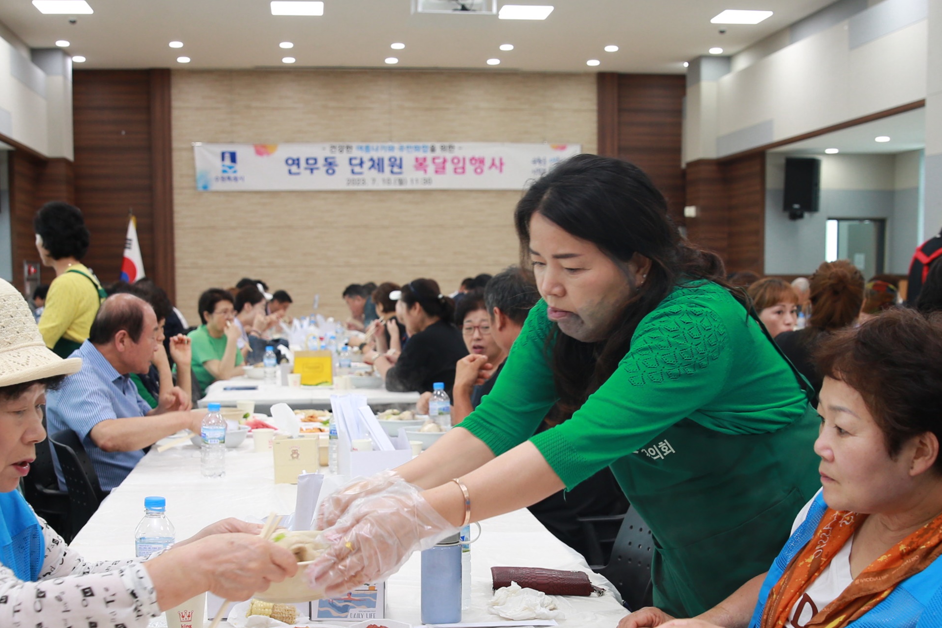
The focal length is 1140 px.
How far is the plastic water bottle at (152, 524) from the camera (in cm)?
258.8
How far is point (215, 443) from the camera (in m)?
4.125
